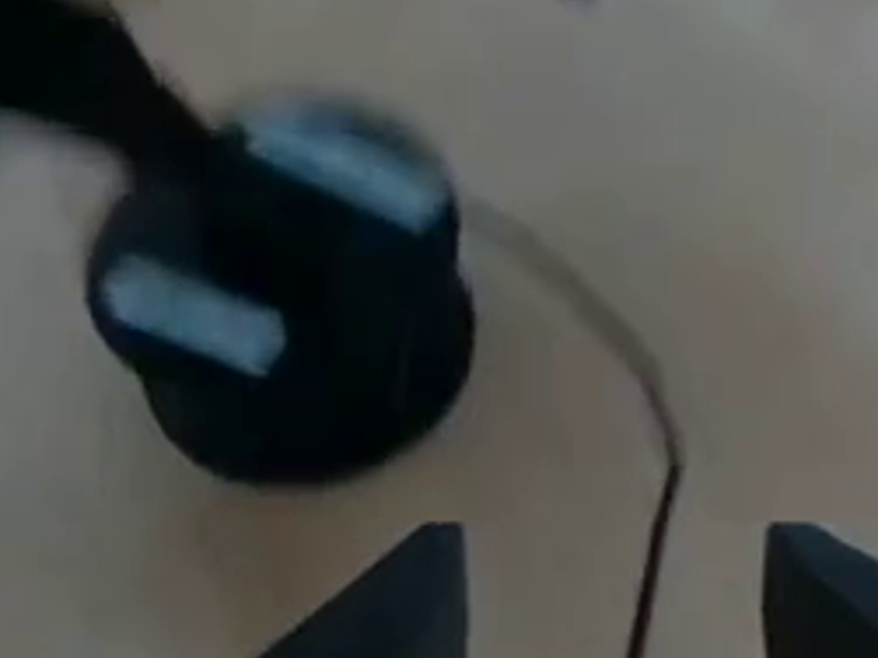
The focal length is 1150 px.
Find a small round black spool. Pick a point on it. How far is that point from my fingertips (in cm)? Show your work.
Where the fingertips would meet: at (620, 569), depth: about 10.9 cm
Small round black spool: at (274, 285), depth: about 20.0 cm
Forward = object depth - fingertip depth = 20.0 - 10.9 = 9.1 cm
Right of the fingertips: about -5.2 cm
Down from the fingertips: about -3.4 cm
Distance = sqrt(forward^2 + right^2 + down^2) = sqrt(9.1^2 + (-5.2)^2 + (-3.4)^2) = 11.0 cm
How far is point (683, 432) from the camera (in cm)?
21.9
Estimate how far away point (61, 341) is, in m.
0.24
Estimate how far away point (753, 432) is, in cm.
21.7
